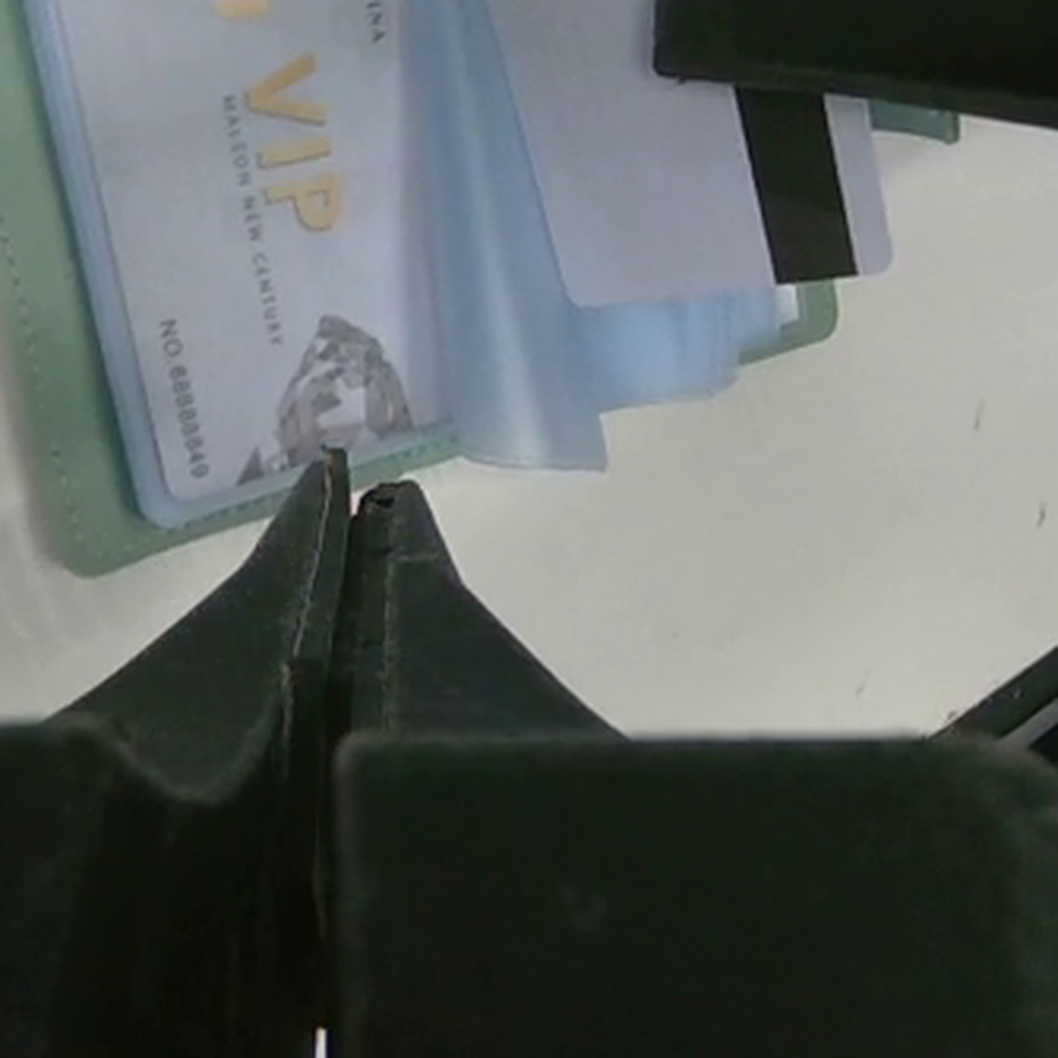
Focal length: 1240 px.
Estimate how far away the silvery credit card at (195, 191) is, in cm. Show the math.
True span ~ 5.5 cm
Edges: (76, 216), (417, 147)
Apparent span = sqrt((417 - 76)**2 + (216 - 147)**2) = 348 px
Depth = focal length * true span / apparent span = 1240 * 5.5 / 348 = 19.6 cm
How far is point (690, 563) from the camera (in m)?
0.25
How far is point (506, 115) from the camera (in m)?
0.20
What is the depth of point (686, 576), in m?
0.25
